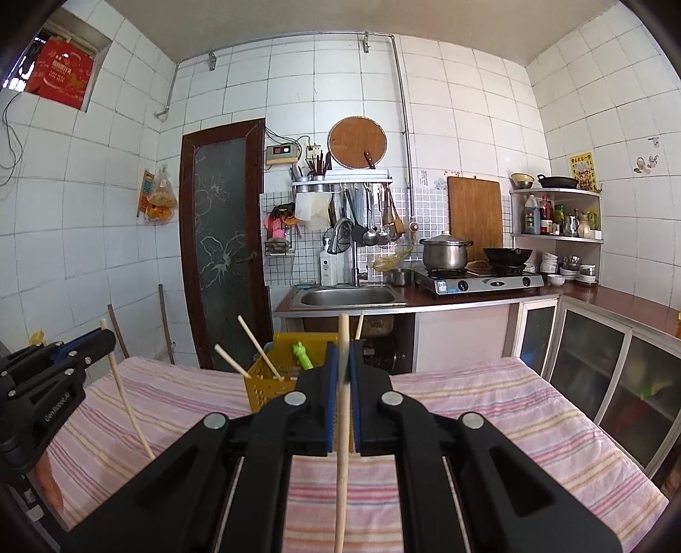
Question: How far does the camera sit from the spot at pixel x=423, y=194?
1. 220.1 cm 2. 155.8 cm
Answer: 2

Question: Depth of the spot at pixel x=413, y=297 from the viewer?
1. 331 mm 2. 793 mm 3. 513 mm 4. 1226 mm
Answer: 4

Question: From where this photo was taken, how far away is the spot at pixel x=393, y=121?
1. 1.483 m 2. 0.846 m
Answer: 1

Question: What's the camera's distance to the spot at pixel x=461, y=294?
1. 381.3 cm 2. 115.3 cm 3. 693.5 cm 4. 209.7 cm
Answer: 2

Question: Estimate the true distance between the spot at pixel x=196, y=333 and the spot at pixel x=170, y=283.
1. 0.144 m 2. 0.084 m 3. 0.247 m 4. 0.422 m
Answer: 4

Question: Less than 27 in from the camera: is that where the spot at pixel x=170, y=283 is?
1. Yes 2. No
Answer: 2

